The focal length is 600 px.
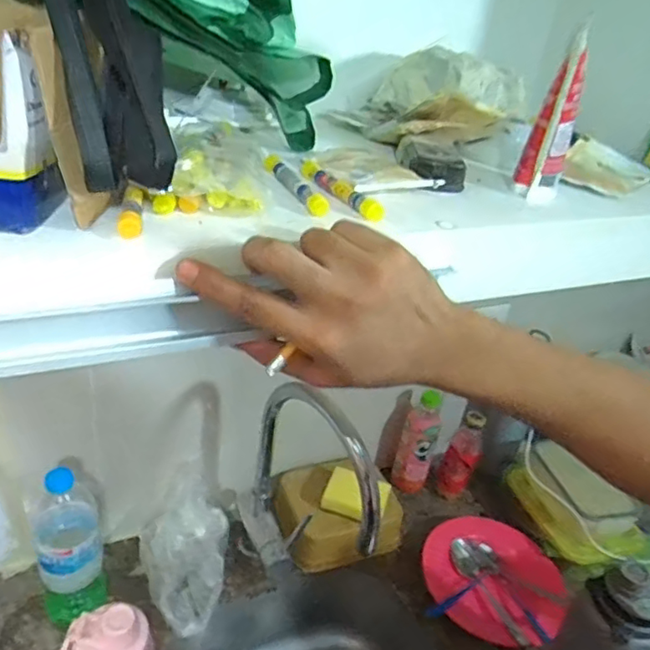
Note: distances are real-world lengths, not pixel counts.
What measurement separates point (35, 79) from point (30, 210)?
0.073 m

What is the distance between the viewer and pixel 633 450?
0.391m

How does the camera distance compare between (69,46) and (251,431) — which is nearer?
(69,46)

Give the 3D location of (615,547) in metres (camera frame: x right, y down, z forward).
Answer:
(0.462, 0.355, 0.966)

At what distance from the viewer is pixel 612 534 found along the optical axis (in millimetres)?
955

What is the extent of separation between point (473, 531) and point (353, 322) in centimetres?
75.7

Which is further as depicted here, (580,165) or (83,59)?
(580,165)

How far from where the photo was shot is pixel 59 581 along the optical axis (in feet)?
2.370

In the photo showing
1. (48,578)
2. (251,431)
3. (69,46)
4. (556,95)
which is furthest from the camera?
(251,431)

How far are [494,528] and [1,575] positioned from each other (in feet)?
2.474

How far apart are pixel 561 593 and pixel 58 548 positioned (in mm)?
719

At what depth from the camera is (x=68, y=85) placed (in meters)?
0.306

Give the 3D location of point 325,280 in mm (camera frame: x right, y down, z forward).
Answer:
(0, -25, 331)

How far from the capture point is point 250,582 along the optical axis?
0.897 m

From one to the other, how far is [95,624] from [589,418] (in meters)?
0.469

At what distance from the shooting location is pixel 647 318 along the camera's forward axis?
1.262 m

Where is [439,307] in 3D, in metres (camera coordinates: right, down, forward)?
(0.071, -0.011, 0.376)

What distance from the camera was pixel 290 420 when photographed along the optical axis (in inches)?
40.77

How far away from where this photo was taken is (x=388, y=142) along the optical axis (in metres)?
0.595

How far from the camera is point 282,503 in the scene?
0.953 metres

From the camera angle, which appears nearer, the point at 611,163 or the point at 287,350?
the point at 287,350

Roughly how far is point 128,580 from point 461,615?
0.476m

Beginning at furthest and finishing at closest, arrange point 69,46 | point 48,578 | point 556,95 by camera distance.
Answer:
1. point 48,578
2. point 556,95
3. point 69,46
